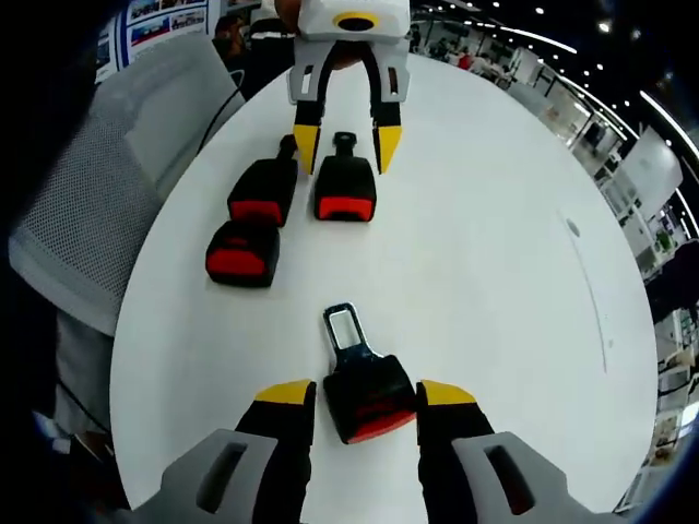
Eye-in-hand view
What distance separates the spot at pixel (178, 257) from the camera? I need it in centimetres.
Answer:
Approx. 16.6cm
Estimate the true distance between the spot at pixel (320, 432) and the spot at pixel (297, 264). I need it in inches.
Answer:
Approx. 5.1in
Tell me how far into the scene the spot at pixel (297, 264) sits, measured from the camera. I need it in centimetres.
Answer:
Approx. 18.2cm
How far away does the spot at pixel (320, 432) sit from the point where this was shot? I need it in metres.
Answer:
Approx. 0.127m
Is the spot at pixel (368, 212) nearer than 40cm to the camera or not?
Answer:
Yes
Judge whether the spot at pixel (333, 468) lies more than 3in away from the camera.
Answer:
Yes
